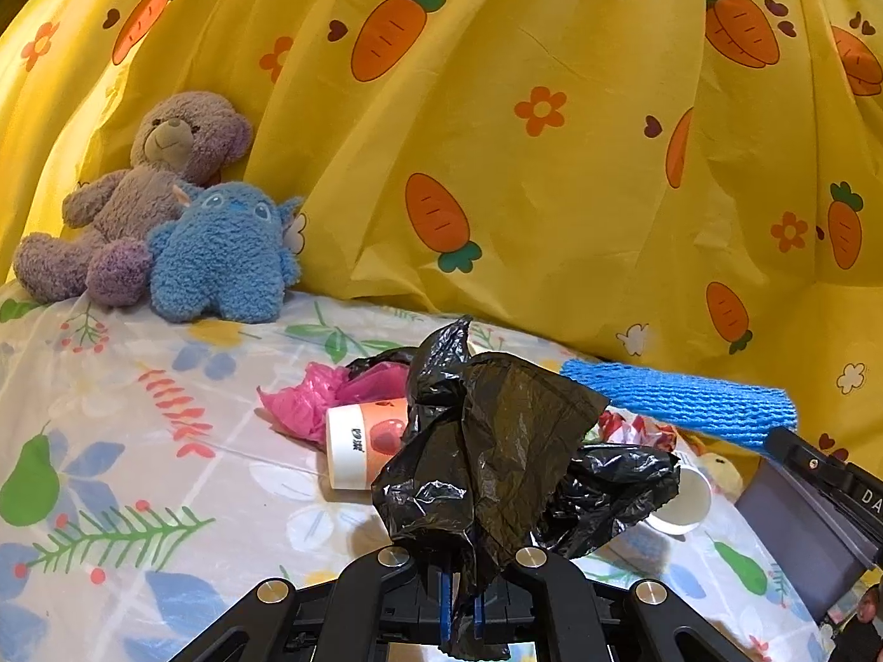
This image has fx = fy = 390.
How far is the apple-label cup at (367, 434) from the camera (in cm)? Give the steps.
True size ≈ 5.3 cm
Edges: (367, 403), (367, 488)
Apparent size = 488 - 403 = 85 px
Depth = focal length × true size / apparent size = 390 × 5.3 / 85 = 24.3 cm
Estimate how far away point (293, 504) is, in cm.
22.1
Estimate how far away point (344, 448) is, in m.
0.220
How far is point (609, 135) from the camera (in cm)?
40.8
